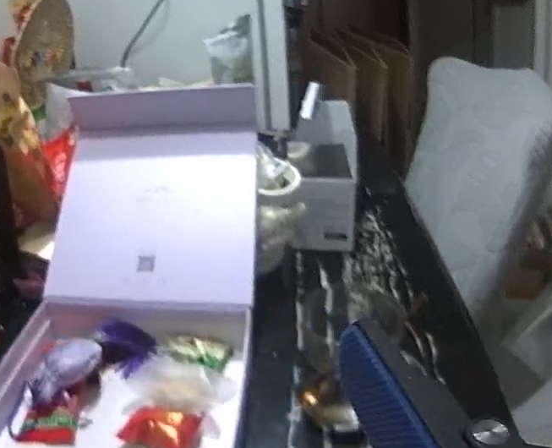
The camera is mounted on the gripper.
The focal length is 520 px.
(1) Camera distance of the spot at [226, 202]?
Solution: 55.8 cm
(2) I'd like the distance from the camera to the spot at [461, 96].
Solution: 93.6 cm
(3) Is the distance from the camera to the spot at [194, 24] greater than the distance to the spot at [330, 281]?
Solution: yep
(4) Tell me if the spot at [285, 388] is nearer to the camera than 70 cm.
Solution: yep
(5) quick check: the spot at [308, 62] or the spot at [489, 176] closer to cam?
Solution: the spot at [489, 176]
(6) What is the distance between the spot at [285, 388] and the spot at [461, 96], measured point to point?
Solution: 68.9 cm
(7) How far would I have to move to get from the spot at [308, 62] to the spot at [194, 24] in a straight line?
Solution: 52.5 cm
